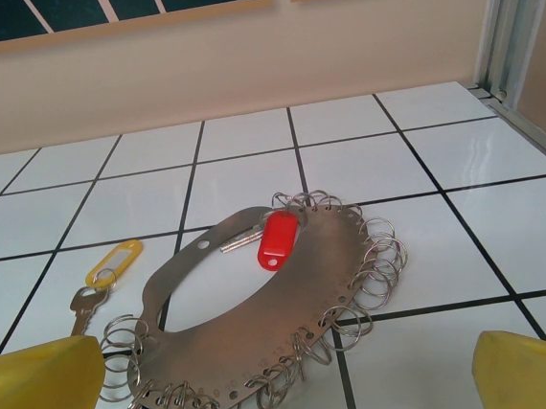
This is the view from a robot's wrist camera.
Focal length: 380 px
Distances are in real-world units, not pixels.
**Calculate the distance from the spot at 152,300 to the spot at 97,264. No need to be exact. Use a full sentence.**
In the real scene, the spot at 152,300 and the spot at 97,264 are separated by 0.06 metres, point to point.

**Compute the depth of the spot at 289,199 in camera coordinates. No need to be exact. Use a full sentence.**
The depth of the spot at 289,199 is 0.30 metres.

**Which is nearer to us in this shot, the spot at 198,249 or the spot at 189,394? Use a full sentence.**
Weighing the spot at 198,249 against the spot at 189,394 for camera distance, the nearer is the spot at 189,394.

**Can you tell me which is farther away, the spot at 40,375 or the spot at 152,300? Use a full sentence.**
Between the spot at 40,375 and the spot at 152,300, the object deeper in the scene is the spot at 152,300.

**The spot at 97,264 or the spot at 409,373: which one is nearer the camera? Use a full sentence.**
Of the spot at 97,264 and the spot at 409,373, the camera is closer to the spot at 409,373.

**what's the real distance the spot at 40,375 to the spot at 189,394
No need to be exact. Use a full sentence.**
The real-world distance between the spot at 40,375 and the spot at 189,394 is approximately 0.13 metres.

